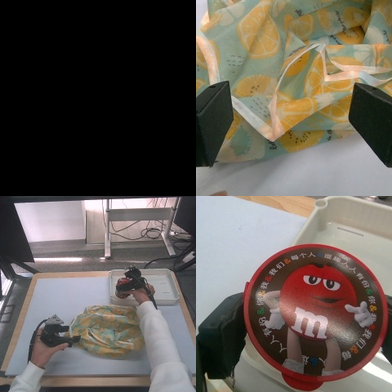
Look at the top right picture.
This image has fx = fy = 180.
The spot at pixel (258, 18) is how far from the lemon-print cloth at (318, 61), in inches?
2.5 inches

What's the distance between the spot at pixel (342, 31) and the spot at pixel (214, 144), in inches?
9.2 inches

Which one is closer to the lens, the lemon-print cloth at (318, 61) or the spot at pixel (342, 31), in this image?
the lemon-print cloth at (318, 61)

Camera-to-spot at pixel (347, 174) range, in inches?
6.7 inches

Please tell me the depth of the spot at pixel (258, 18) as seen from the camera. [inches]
5.8 inches

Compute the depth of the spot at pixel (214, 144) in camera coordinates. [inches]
3.1 inches

